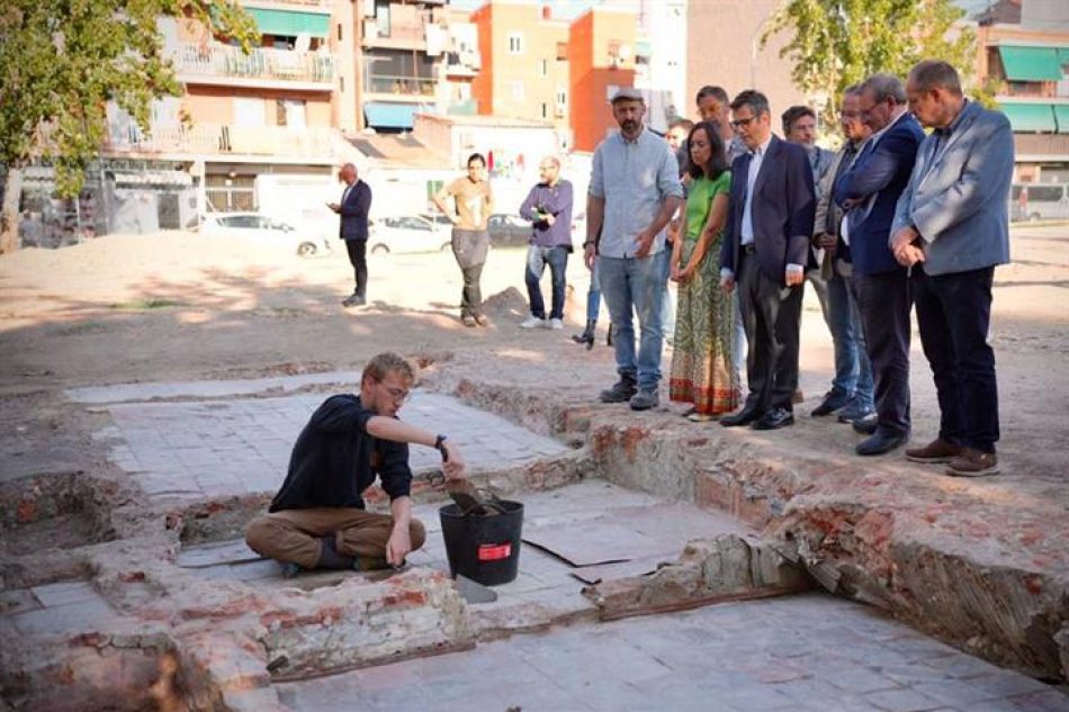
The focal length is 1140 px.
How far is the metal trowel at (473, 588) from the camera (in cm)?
483.2
